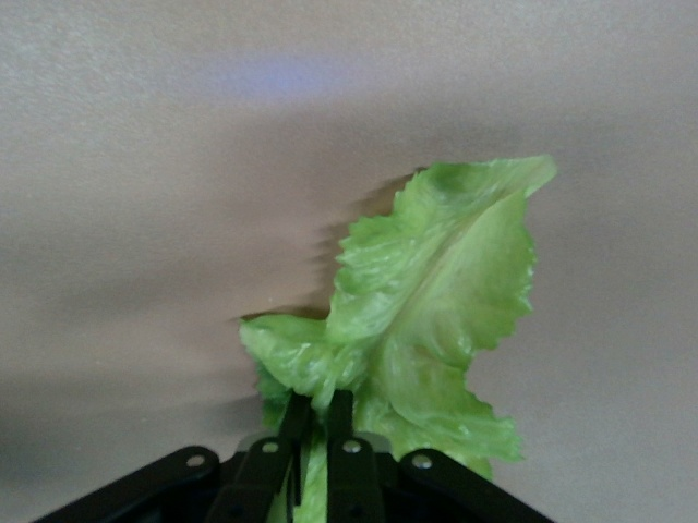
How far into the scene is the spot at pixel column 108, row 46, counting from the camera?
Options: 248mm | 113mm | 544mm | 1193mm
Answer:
113mm
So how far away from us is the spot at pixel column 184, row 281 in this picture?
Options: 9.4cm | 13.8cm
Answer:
13.8cm
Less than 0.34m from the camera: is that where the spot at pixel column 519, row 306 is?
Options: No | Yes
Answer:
Yes
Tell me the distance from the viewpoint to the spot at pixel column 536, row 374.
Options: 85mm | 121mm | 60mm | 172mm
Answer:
172mm
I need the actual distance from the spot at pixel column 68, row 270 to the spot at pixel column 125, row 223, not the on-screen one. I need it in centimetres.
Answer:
2.5cm
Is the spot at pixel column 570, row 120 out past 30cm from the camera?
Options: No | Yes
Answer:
No
